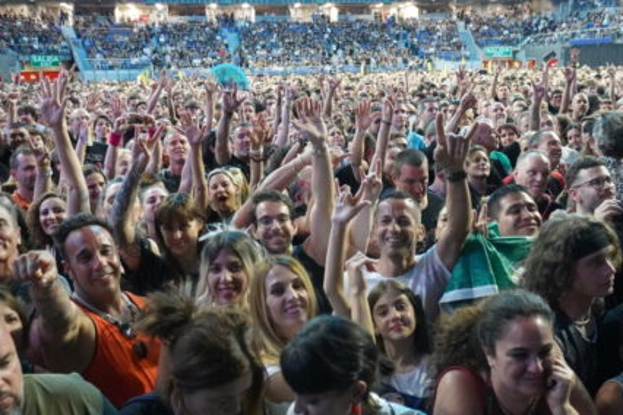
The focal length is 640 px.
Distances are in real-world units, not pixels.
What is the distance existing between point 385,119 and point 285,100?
2.69m

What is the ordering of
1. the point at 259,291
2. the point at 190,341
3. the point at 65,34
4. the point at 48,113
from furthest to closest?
the point at 65,34, the point at 48,113, the point at 259,291, the point at 190,341

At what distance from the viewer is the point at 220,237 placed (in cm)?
321

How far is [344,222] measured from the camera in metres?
3.10

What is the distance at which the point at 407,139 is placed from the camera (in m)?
7.41

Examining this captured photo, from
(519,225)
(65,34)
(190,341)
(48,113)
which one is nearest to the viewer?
(190,341)

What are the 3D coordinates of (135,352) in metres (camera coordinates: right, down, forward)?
(-0.75, 0.62, 2.78)

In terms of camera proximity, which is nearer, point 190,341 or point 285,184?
point 190,341

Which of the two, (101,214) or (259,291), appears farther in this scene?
(101,214)

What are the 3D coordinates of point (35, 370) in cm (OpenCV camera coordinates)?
(-105, 62, 251)

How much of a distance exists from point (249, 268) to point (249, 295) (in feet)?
0.68

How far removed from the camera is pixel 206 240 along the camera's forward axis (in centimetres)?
347

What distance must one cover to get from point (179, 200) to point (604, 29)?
40927 millimetres

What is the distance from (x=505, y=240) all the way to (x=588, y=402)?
1.43 meters

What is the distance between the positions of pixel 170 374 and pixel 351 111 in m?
9.67

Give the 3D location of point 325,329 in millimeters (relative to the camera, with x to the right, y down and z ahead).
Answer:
(45, 383, 1991)

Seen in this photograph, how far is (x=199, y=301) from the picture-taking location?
3.13 m

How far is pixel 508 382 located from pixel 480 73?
25803 mm

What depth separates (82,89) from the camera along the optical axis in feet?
66.5

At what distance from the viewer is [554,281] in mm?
2591

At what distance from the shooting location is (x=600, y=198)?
3.61 m

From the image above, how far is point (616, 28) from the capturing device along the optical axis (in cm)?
3811

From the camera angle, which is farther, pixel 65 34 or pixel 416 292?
pixel 65 34
